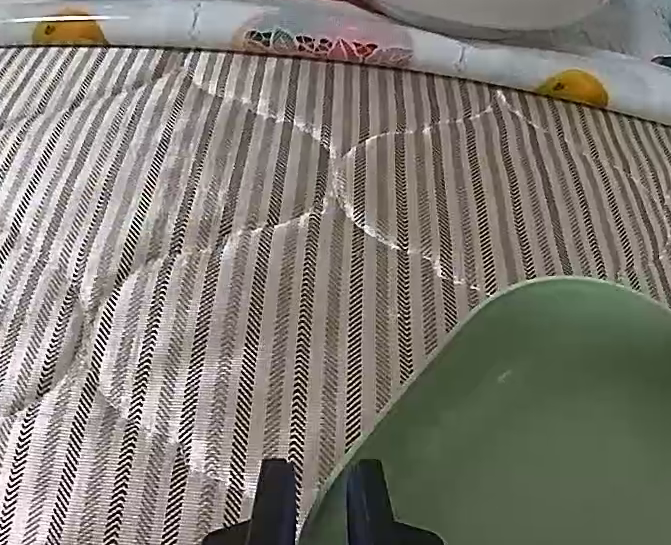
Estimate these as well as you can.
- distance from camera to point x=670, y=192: 0.263 metres
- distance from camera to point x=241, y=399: 0.175 metres
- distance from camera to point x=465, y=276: 0.213 metres
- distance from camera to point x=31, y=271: 0.194 metres
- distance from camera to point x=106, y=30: 0.263 metres
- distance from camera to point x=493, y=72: 0.275 metres
